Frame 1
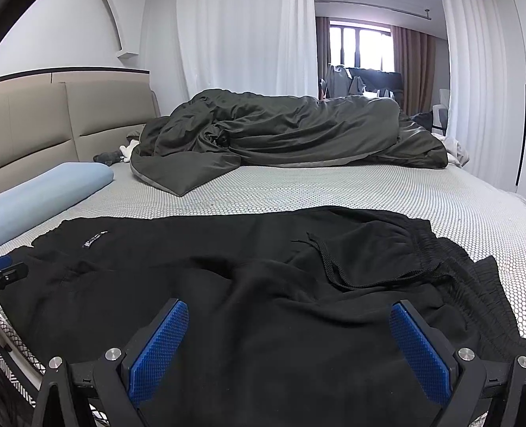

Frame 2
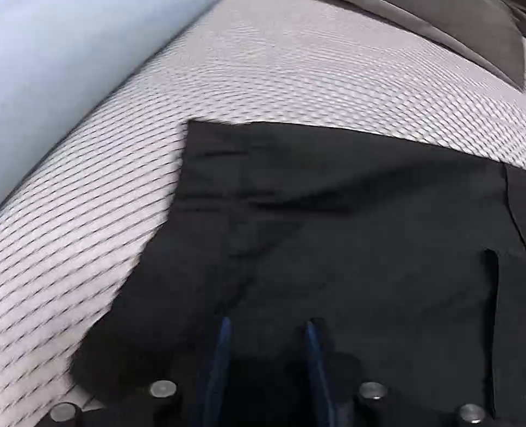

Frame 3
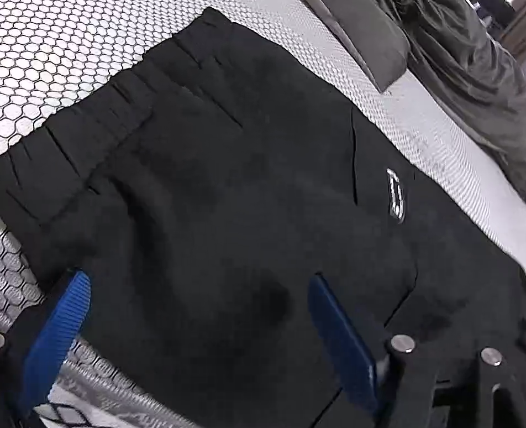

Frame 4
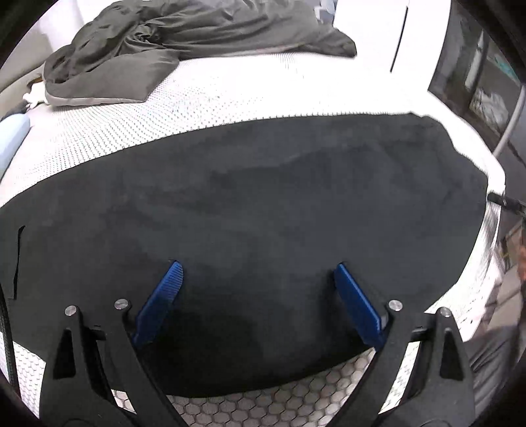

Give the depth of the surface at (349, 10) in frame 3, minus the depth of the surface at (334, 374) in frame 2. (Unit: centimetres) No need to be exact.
58 centimeters.
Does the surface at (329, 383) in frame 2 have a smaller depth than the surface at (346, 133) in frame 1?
Yes.
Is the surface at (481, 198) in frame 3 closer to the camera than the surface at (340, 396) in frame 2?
No.
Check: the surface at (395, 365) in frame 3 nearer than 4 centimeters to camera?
No.
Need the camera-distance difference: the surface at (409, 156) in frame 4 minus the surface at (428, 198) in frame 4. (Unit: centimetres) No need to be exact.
6 centimeters.
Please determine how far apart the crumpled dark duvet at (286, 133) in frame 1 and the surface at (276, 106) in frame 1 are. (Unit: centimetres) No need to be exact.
16 centimeters.
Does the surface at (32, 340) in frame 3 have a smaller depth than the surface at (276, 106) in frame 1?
Yes.
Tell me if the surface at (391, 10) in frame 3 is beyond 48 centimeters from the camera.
Yes.
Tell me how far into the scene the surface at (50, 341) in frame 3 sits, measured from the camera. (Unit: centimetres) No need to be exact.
7 centimeters.
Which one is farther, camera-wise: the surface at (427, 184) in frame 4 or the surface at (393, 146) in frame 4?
The surface at (393, 146) in frame 4.
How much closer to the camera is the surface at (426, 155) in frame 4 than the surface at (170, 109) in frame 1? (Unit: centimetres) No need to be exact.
177 centimeters.
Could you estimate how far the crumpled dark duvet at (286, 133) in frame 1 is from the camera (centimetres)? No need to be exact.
92 centimeters.
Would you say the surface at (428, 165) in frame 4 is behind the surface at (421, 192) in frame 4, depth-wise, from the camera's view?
Yes.
